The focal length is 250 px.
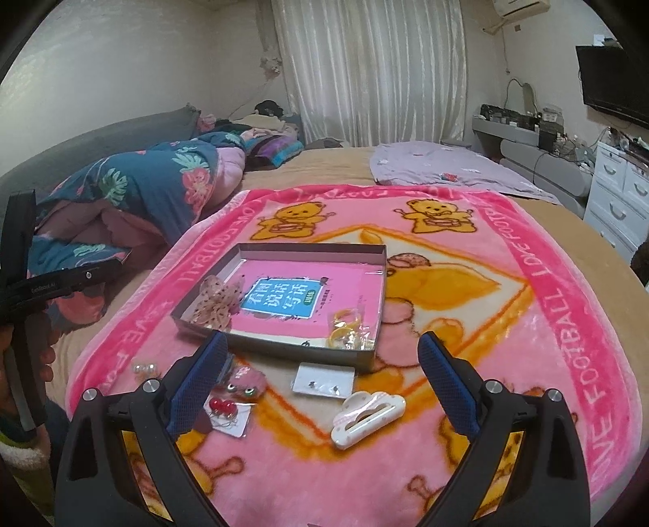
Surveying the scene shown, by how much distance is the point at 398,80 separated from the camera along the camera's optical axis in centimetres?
199.9

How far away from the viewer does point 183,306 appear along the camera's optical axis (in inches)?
14.08

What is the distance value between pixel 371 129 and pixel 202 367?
9.246ft

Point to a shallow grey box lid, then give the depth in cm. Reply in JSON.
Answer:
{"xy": [280, 353], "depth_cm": 28.0}

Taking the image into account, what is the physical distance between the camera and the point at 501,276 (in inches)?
13.97

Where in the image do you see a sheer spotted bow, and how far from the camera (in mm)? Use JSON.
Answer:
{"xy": [215, 299], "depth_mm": 370}

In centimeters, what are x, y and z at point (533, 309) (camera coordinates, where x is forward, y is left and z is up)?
(28.4, -33.5, -6.8)

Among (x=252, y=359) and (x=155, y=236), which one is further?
(x=155, y=236)

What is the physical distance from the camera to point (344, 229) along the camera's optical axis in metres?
0.560

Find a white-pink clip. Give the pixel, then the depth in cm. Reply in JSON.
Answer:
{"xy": [367, 413], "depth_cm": 19.8}

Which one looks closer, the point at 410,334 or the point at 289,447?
the point at 289,447

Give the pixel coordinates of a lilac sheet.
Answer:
[442, 166]

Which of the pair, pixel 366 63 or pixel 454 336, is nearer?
pixel 454 336

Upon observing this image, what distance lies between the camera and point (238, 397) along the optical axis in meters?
0.239

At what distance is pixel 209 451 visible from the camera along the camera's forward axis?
185mm

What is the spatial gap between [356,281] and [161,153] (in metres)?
0.647

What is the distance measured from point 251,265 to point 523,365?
1.637 feet

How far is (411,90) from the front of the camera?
204.7 centimetres

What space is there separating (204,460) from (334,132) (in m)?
2.885

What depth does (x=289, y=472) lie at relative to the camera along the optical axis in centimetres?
17.0

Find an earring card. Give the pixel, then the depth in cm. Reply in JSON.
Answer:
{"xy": [322, 383], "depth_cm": 25.0}

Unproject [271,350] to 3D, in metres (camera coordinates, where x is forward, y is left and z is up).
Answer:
(0.281, 0.059, -0.100)
